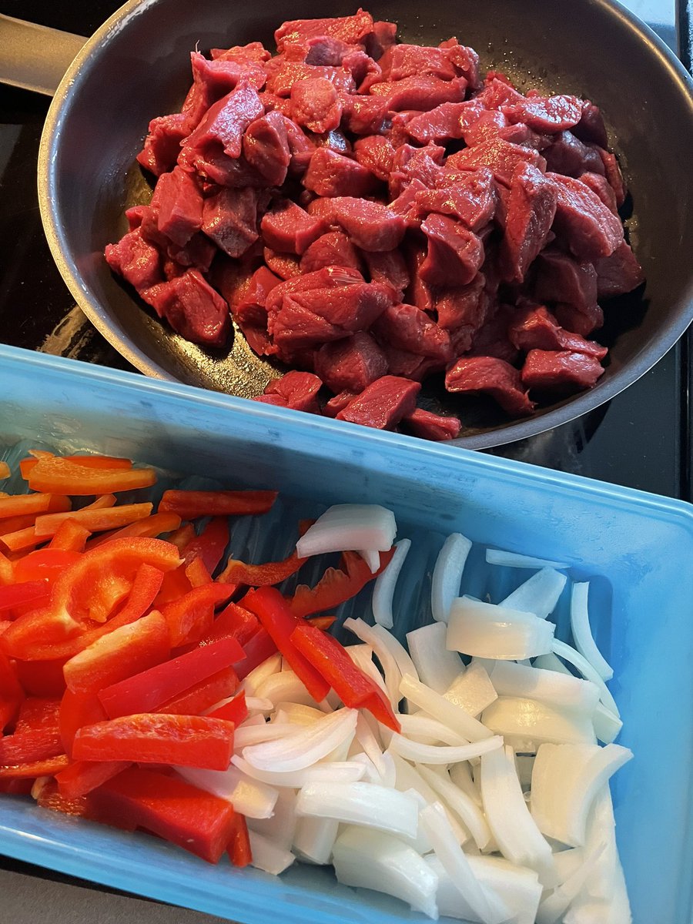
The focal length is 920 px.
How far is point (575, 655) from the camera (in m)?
0.371
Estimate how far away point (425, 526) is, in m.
0.403
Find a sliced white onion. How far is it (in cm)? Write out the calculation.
Location: (513, 816)
Edges: (485, 754), (548, 886)
Apparent span = √((548 − 485)² + (886 − 754)²) = 146 px
True span ≈ 5.2 cm
Depth = focal length × true span ÷ apparent span = 920 × 5.2 ÷ 146 = 32.8 cm
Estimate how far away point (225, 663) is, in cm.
33.2
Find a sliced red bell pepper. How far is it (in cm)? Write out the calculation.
Location: (159, 740)
Edges: (74, 740), (232, 742)
Apparent span = √((232 − 74)² + (742 − 740)²) = 158 px
True span ≈ 5.4 cm
Depth = focal length × true span ÷ apparent span = 920 × 5.4 ÷ 158 = 31.4 cm
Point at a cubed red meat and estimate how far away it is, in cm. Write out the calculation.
Location: (527, 221)
Edges: (514, 281), (536, 168)
Apparent span = √((536 − 514)² + (281 − 168)²) = 115 px
True span ≈ 5.0 cm
Depth = focal length × true span ÷ apparent span = 920 × 5.0 ÷ 115 = 40.0 cm
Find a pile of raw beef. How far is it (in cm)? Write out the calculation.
Location: (383, 225)
Edges: (138, 158), (637, 283)
Apparent span = √((637 − 138)² + (283 − 158)²) = 514 px
True span ≈ 23.7 cm
Depth = focal length × true span ÷ apparent span = 920 × 23.7 ÷ 514 = 42.4 cm
